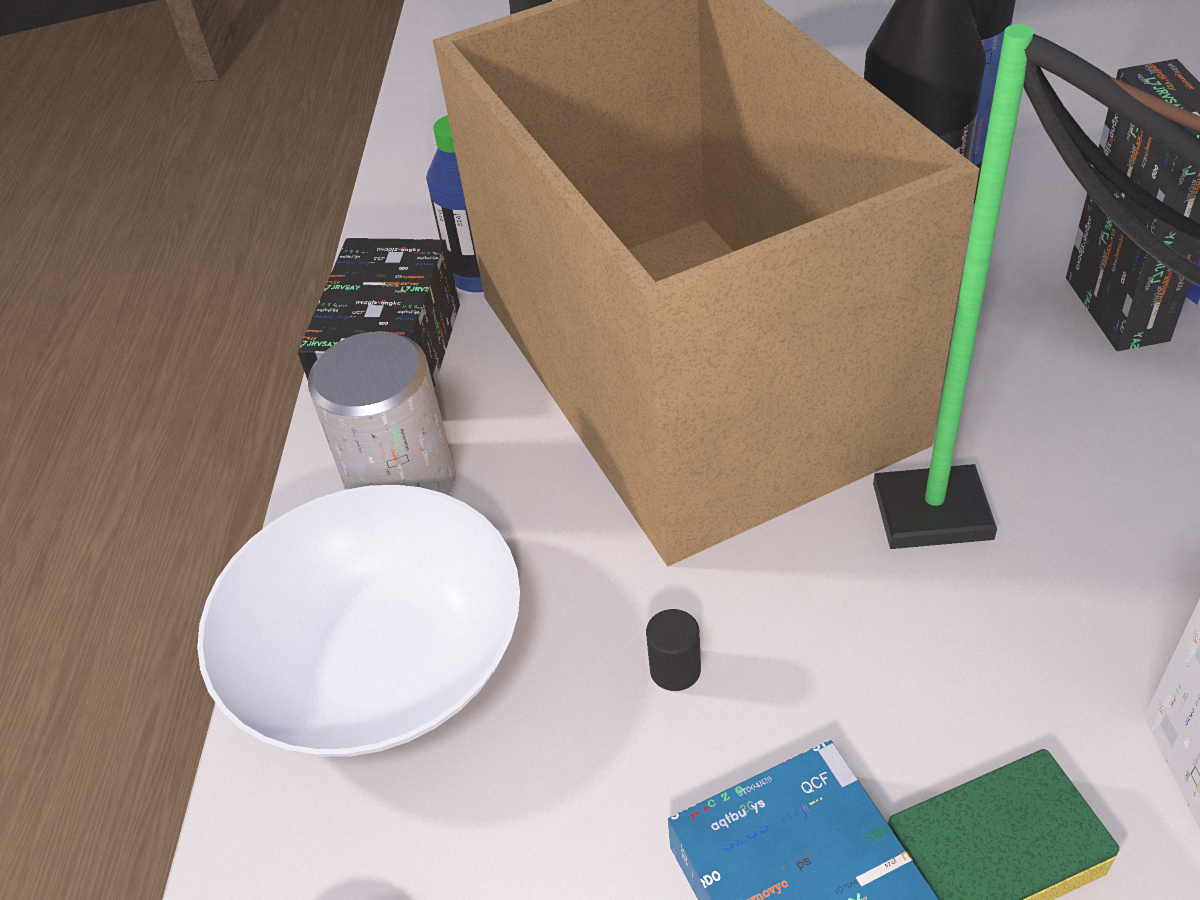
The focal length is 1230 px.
[request] Is the sponge at x=1008, y=835 more than 100 cm from where the picture was taken? Answer yes or no.
[reply] no
[request] what's the real distance the can at x=381, y=413 to the cylinder at x=674, y=649
[reply] around 22.3 cm
[request] Give the depth of the spot at pixel x=377, y=490 relative to the camera.
[reply] around 76.7 cm
[request] Need depth of the cylinder at x=674, y=649 from the camera.
[reply] around 67.9 cm
[request] How far away from the viewer does the box at x=1112, y=260 sit?
[reply] around 84.2 cm
[request] How far is it from the sponge at x=1008, y=835 over to the box at x=1112, y=260?
[reply] around 42.5 cm
[request] From the camera, how far is the can at x=381, y=413?
[reply] around 73.3 cm
[request] how much further is the spot at pixel x=136, y=125 than the spot at pixel x=333, y=554 from the cam
[reply] around 173.8 cm
